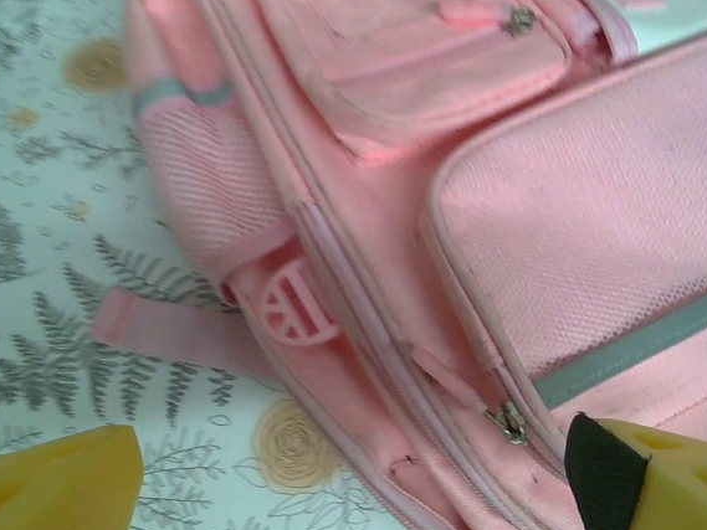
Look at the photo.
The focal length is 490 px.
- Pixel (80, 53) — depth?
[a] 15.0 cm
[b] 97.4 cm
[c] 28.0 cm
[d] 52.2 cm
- c
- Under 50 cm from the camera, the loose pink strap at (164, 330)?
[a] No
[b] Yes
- b
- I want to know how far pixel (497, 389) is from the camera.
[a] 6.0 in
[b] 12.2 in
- a
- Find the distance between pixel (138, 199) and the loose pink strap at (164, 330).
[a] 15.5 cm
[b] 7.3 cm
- b
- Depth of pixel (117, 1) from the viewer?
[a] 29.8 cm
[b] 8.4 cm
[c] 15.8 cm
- a
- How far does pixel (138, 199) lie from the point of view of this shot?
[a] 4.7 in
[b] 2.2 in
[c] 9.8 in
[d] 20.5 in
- c
